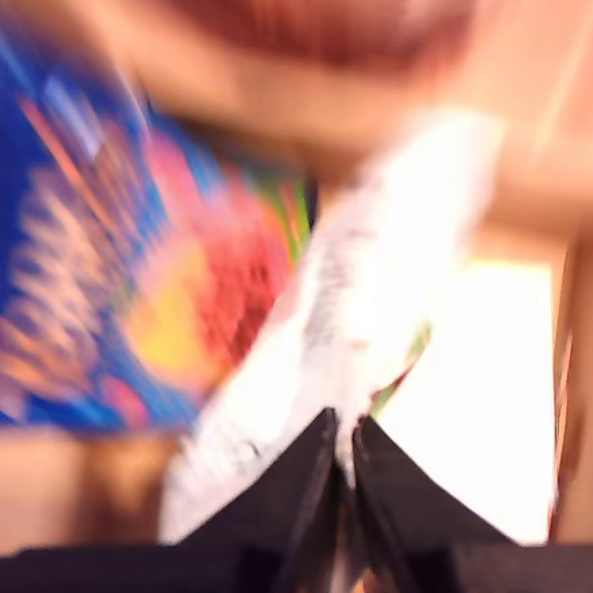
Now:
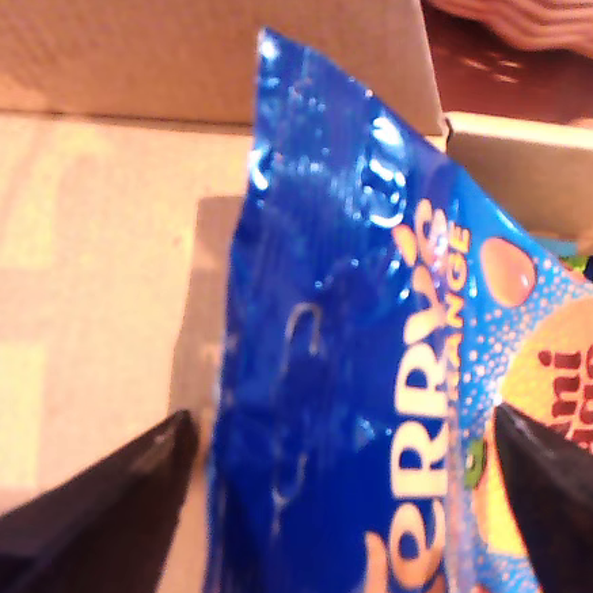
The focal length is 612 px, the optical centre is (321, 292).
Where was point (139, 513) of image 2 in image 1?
on the gripper
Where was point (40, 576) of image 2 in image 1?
on the gripper
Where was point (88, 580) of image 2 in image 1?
on the gripper
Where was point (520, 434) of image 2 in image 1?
on the gripper
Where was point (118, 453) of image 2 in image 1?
on the gripper
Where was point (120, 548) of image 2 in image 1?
on the gripper
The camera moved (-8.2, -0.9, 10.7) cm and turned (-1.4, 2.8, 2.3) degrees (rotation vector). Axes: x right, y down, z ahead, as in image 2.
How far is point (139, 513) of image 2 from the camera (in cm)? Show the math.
In image 1: it moves with the camera, so can't triangulate
Depth by eye ≈ 10.4 cm
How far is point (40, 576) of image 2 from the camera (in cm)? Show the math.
In image 1: it moves with the camera, so can't triangulate
Depth by eye ≈ 7.7 cm
